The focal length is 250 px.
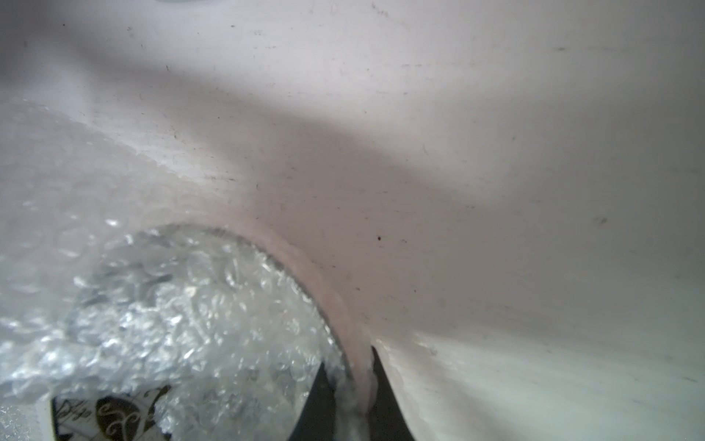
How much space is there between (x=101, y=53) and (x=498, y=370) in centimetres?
26.2

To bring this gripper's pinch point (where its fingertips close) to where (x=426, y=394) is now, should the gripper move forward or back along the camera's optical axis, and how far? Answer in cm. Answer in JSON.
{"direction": "forward", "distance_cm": 2.4}

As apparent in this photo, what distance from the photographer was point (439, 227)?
0.353 feet

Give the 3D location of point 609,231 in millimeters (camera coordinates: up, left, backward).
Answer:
(-4, -98, -93)

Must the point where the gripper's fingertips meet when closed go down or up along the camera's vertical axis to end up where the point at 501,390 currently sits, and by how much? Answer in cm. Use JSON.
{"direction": "down", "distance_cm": 2.0}

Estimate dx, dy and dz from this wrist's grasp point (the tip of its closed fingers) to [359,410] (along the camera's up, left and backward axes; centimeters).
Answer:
(-0.4, -0.2, 2.0)

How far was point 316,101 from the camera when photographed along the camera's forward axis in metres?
0.11

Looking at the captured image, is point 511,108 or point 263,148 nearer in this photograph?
point 511,108

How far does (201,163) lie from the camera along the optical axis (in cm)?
13.3

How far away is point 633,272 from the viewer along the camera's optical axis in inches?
3.64

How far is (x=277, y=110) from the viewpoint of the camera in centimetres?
11.9

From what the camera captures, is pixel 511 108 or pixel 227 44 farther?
pixel 227 44

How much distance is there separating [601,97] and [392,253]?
9.4 cm

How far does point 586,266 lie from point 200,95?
19.0cm

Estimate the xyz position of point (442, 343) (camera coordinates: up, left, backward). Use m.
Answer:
(-0.054, -0.043, -0.114)

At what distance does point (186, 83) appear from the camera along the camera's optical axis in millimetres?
131

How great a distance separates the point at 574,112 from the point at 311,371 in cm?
13.1

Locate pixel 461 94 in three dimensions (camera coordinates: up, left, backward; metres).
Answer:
(0.046, -0.045, -0.100)

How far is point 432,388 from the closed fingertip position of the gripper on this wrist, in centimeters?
5.1

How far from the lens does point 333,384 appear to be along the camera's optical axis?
0.249ft

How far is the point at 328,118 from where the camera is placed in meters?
0.11

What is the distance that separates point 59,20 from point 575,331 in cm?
31.2

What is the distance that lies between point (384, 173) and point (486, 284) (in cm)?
6.3

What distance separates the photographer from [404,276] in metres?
0.11

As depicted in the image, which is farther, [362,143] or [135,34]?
[135,34]
